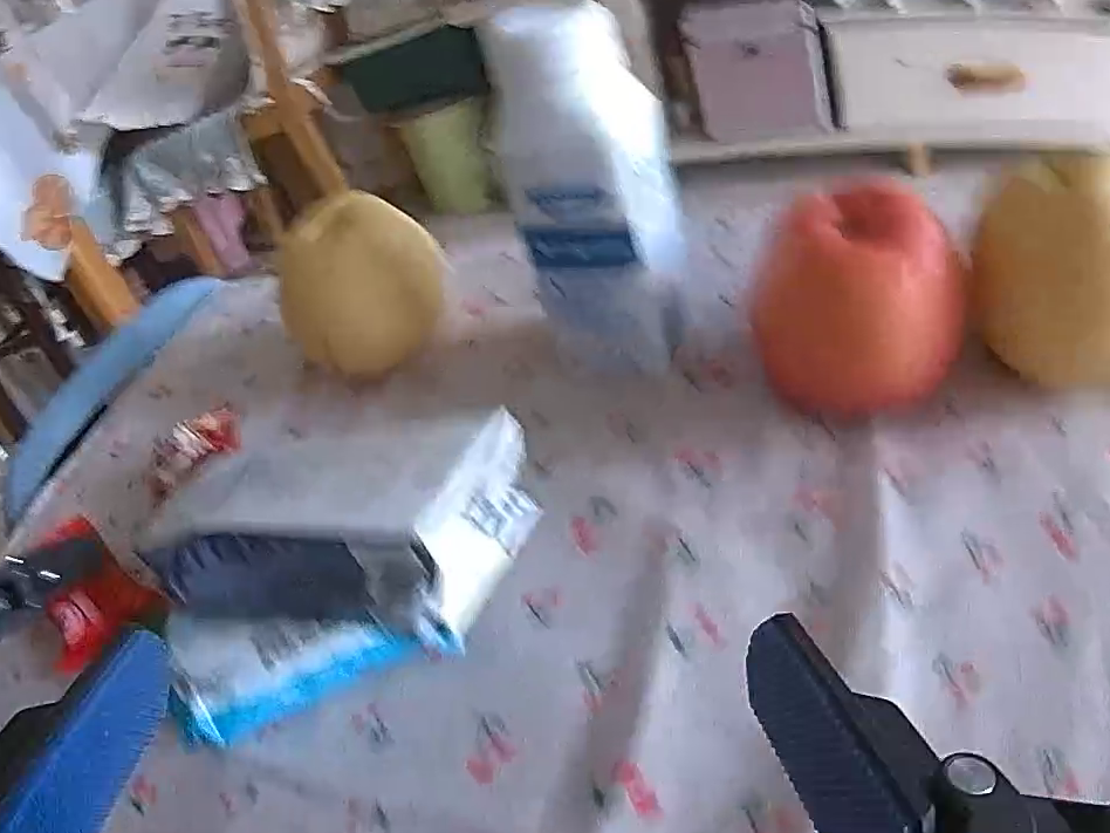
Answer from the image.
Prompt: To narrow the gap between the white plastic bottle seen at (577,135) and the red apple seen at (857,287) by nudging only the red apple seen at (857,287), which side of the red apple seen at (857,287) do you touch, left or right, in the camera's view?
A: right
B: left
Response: A

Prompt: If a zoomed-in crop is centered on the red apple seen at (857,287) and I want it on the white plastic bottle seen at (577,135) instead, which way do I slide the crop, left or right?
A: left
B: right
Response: A

